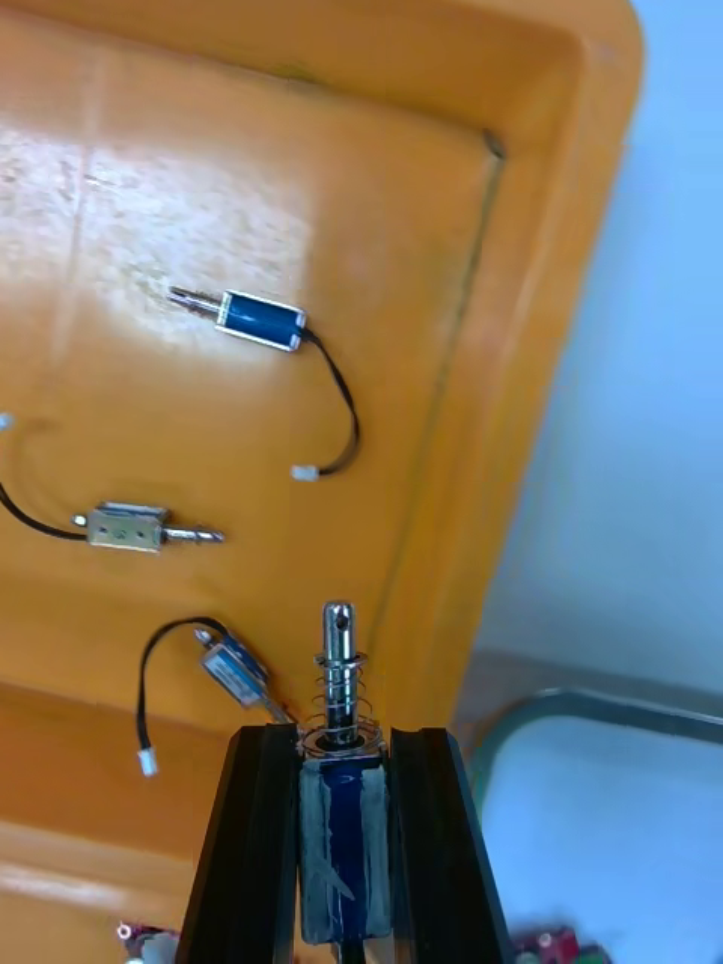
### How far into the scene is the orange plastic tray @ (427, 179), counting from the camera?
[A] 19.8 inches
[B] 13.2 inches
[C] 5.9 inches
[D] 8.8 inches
D

